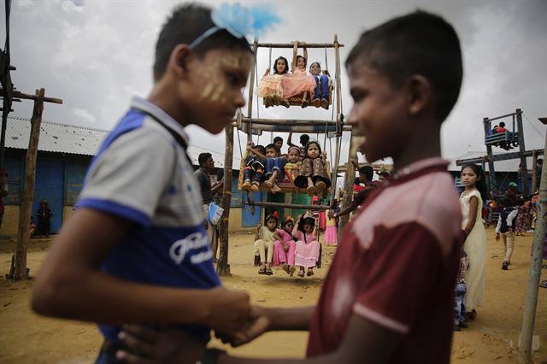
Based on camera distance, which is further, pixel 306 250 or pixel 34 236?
pixel 34 236

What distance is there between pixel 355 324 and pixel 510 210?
11105 millimetres

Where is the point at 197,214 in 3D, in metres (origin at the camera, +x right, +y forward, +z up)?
(-0.20, 0.94, -0.09)

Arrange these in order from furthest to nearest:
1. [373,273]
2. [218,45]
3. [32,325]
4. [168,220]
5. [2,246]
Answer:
[2,246] > [32,325] > [218,45] > [168,220] > [373,273]

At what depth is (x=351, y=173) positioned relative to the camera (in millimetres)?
7145

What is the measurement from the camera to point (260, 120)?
6.84 m

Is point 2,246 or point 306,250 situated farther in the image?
point 2,246

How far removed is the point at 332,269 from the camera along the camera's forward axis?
949 mm

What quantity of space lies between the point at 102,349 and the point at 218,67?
0.88m

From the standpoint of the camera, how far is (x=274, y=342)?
154 inches

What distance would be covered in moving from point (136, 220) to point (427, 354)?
0.72 m

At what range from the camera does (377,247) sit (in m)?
0.76

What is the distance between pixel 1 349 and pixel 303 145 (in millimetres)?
6461

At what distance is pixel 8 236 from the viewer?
12336 mm

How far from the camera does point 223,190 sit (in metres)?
7.61

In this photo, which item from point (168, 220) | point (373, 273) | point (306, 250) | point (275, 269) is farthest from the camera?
point (275, 269)

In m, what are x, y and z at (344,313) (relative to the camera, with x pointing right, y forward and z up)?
(0.17, 0.83, -0.31)

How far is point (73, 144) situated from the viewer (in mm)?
14625

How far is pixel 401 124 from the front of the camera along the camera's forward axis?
0.88m

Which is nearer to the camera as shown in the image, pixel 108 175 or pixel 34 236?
pixel 108 175

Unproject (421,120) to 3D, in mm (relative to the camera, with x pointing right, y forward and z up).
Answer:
(375, 892, 155)

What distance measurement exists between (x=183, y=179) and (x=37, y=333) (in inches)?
170

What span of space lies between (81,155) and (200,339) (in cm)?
1495
